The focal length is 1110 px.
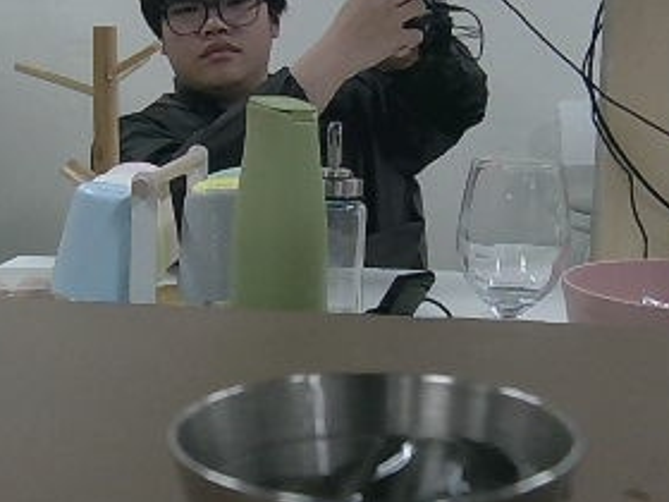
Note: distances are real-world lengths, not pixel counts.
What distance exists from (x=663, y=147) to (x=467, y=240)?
1.870 feet

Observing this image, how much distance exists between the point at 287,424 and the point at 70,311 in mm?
498

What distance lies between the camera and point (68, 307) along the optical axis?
2.321ft

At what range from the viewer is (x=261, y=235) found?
2.477 ft

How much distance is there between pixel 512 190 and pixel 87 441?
376mm

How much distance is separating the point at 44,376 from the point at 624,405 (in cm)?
28.6

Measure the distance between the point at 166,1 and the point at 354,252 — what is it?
0.66 m

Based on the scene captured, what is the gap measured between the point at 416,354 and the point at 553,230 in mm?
184

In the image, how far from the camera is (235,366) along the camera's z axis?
58.6 cm

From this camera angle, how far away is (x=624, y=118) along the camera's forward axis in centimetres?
125.2

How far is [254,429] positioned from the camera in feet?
0.71

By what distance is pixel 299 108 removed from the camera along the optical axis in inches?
29.77

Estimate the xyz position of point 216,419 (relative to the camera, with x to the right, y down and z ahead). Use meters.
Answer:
(-0.023, 0.032, 0.211)

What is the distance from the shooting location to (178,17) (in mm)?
1453

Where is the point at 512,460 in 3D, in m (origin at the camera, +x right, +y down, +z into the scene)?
(0.033, 0.039, 0.207)

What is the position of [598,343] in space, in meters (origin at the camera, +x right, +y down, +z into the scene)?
(0.153, 0.053, 0.652)

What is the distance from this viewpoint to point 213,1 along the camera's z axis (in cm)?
143.8

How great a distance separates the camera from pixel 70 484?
0.42 metres
